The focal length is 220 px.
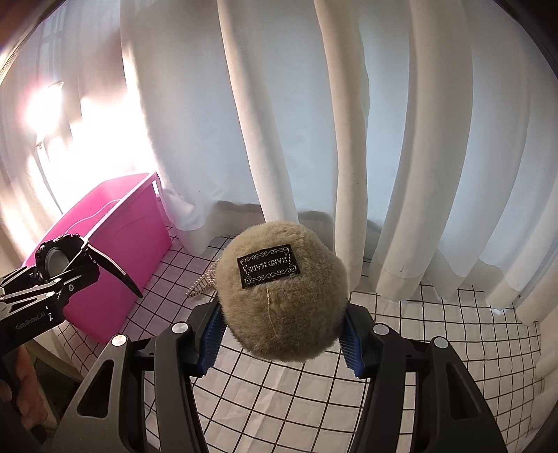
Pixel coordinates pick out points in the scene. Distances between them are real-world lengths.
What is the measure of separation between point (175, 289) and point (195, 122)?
322mm

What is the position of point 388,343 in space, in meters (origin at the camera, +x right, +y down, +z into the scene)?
(0.040, 0.040, 0.066)

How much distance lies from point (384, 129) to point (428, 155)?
0.112 m

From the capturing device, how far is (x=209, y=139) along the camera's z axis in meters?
0.361

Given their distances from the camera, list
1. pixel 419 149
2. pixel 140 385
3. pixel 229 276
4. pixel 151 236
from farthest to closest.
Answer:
pixel 151 236
pixel 419 149
pixel 229 276
pixel 140 385

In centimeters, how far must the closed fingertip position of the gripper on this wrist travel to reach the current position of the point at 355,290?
26.9

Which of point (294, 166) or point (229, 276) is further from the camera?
point (294, 166)

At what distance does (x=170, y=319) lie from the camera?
33.1 centimetres

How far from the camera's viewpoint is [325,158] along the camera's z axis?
1.036 feet

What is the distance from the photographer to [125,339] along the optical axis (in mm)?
62

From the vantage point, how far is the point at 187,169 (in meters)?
0.344

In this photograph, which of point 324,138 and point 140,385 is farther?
point 324,138

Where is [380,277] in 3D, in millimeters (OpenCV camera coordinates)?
(164, 67, 322)

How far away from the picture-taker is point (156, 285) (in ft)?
1.279

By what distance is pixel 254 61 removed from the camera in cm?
17.8

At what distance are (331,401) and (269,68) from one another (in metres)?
0.473

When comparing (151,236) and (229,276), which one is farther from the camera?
(151,236)

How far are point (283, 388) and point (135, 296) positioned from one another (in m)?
0.332

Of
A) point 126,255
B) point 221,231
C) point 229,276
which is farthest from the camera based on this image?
point 221,231

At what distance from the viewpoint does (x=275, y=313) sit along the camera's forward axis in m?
0.082

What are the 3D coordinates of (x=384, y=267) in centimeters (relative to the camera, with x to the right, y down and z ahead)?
(16.1, 4.6, 30.3)

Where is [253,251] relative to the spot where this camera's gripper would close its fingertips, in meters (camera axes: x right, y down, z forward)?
(-0.013, -0.030, -0.033)

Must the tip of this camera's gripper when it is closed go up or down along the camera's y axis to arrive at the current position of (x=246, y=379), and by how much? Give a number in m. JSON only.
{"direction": "down", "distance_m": 0.164}

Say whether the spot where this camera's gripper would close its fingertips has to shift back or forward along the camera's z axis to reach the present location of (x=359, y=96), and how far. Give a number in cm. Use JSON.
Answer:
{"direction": "forward", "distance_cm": 3.6}

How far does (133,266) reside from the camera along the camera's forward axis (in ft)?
1.136

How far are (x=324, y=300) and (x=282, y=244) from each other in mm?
31

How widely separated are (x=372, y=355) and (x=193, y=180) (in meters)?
0.386
